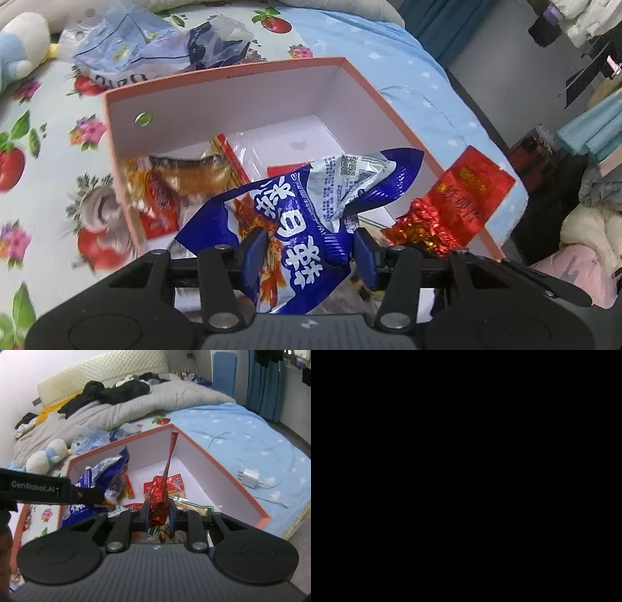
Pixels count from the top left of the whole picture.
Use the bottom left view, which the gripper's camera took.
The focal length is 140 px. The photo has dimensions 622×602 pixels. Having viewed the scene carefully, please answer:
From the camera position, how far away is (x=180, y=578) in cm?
3.8

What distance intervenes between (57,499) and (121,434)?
41.4 cm

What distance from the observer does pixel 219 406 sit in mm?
699

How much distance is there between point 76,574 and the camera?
3.4 centimetres

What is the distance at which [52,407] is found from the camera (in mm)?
1357

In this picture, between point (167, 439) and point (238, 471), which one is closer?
point (238, 471)

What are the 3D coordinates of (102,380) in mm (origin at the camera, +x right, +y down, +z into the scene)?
(-716, -1153, 1515)

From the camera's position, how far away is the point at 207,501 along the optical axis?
318 mm

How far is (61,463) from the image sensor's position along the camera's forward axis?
54.8 centimetres

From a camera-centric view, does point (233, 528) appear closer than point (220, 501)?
Yes

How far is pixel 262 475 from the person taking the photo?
339 millimetres

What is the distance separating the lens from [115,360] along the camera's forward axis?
4.573ft

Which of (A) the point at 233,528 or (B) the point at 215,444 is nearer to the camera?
(A) the point at 233,528

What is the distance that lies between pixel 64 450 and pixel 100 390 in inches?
22.28

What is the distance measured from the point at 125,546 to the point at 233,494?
219 millimetres

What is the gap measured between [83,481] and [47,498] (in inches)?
3.85

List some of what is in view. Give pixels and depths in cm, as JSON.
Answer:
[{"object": "plush toy", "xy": [46, 458], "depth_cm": 47.2}, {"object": "grey duvet", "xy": [136, 406], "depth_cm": 67.3}, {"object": "red foil snack packet", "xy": [159, 501], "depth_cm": 12.6}]

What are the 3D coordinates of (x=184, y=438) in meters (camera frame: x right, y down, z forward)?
(0.065, -0.076, 0.345)
